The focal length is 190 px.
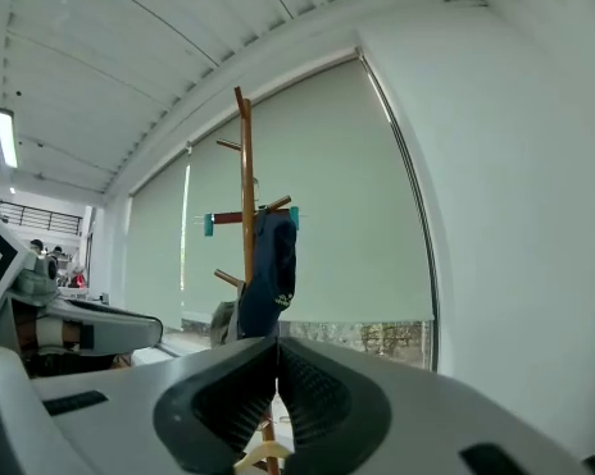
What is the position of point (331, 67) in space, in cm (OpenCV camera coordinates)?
(27.6, -123.5, 115.1)

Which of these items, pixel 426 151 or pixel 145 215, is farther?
pixel 145 215

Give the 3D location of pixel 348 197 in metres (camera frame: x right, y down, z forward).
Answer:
(0.260, -0.203, 0.976)

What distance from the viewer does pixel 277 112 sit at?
51.07 inches

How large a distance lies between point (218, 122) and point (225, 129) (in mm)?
127

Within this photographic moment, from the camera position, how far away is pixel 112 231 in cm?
245.4

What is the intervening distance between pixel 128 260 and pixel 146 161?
57.05 inches

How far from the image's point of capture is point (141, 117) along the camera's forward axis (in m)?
1.601

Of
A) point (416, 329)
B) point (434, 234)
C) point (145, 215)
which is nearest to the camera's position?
point (434, 234)

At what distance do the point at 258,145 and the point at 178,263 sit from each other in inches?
48.40

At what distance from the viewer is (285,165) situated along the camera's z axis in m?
1.182

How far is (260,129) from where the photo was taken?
1341mm

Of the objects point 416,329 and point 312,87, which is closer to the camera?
point 416,329

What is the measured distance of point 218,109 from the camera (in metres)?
1.486

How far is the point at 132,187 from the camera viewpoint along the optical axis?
2392 mm

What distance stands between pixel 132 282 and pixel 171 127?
2.050 m

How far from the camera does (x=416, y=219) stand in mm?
821

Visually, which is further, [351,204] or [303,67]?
[303,67]

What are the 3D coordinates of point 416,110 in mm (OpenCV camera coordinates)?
(506, -528, 676)

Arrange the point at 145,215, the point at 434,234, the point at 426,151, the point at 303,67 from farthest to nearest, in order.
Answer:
the point at 145,215, the point at 303,67, the point at 434,234, the point at 426,151

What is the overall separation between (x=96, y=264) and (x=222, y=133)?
12.642ft

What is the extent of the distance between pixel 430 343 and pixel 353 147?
3.453 feet

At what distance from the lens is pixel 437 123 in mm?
633
